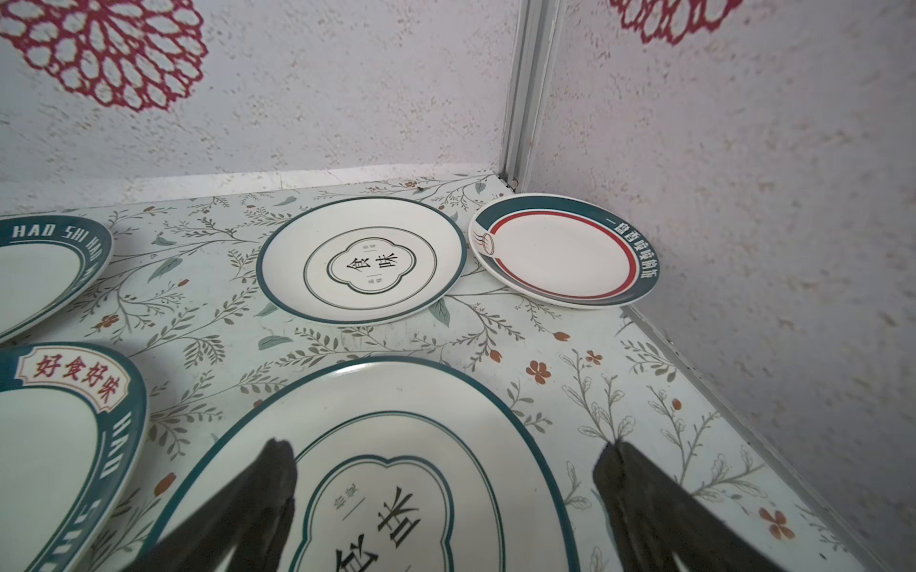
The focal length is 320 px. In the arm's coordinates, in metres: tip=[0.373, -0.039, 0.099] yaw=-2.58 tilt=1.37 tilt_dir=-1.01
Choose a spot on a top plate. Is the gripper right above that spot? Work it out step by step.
Top plate: at (558, 249)
Where the gripper would land: (447, 550)
Gap right in the picture ≈ 0.110 m
Gap up in the picture ≈ 0.230 m
Picture right, in the arm's axes = (cos(yaw), sin(yaw)) = (cos(-2.58), sin(-2.58)) = (-0.846, -0.533)
Picture up, in the arm's axes = (-sin(yaw), cos(yaw)) = (0.533, -0.846)
Move = gap right × picture right + gap up × picture up = 0.110 × (-0.846, -0.533) + 0.230 × (0.533, -0.846) = (0.030, -0.253) m
Target = tip + move = (0.373, -0.039) + (0.030, -0.253) = (0.403, -0.292) m
Length of the move = √(0.030² + (-0.253)²) = 0.255 m
Lined up (within 0.02 m)? 0.255 ≥ 0.02, so no
